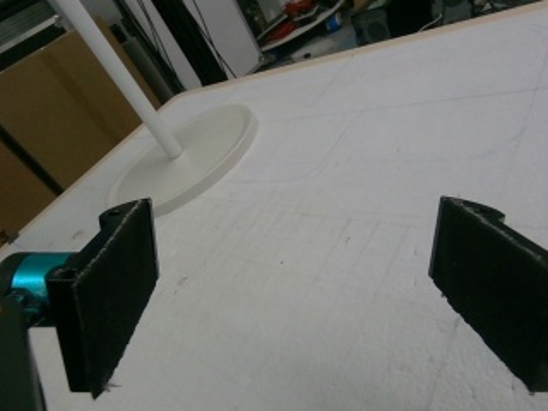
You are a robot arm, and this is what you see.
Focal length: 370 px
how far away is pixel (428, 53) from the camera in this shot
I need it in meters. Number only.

0.367

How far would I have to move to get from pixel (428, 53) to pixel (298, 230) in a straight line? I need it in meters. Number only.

0.237

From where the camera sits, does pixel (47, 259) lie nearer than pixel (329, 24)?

yes

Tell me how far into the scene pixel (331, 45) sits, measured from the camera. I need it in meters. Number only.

2.547

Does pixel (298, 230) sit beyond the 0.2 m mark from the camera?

yes

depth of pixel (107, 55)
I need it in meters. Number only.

0.376

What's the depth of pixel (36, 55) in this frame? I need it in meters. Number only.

1.702

